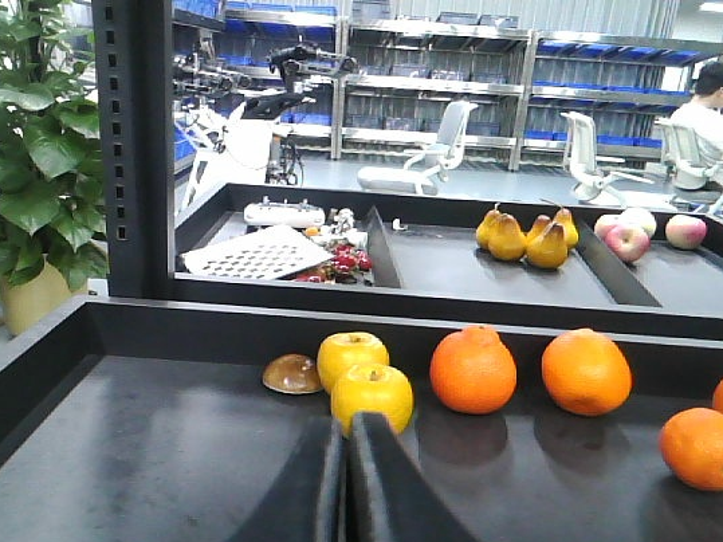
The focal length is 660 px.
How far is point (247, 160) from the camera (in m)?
3.281
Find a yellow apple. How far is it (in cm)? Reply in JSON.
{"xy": [368, 388], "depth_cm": 64.6}
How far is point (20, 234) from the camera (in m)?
2.143
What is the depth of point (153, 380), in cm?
75.8
